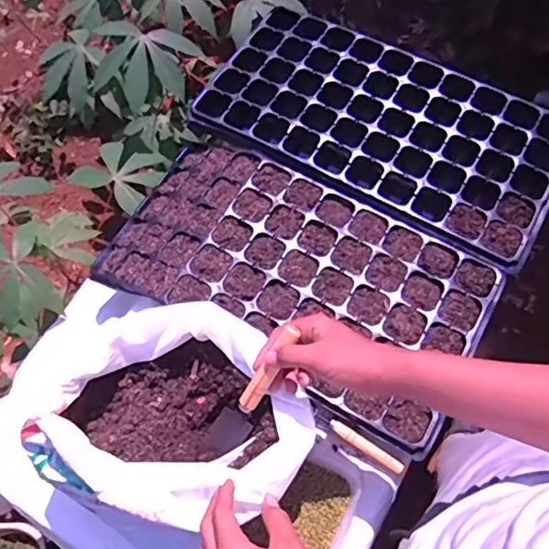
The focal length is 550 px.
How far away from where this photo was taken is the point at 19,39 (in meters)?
1.806

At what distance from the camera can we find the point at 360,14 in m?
1.871

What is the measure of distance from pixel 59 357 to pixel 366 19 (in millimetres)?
1576

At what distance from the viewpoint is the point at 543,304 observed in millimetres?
1507

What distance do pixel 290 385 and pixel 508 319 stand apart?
1135 millimetres

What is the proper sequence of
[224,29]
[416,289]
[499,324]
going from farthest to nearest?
[499,324] → [224,29] → [416,289]

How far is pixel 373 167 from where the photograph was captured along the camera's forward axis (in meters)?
0.781

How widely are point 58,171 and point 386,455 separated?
4.325 feet

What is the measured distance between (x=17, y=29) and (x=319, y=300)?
5.435ft

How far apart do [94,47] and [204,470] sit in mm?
848

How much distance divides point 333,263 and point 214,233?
0.553ft

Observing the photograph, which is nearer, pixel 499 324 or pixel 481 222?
pixel 481 222

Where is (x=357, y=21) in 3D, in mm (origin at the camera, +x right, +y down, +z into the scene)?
(283, -866, 1863)

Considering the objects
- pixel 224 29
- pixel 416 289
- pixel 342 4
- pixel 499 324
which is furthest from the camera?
pixel 342 4

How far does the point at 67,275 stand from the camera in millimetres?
967

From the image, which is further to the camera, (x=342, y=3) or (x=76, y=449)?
(x=342, y=3)

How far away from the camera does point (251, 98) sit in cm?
84.0

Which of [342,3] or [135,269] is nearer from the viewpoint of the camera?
[135,269]

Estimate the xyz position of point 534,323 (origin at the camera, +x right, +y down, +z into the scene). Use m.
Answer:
(0.718, 0.134, 1.500)

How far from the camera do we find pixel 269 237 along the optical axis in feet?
2.464

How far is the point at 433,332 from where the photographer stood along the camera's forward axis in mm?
683

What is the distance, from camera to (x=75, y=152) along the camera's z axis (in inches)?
64.37

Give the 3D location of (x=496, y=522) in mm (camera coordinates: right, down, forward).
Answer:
(158, 177, 389)
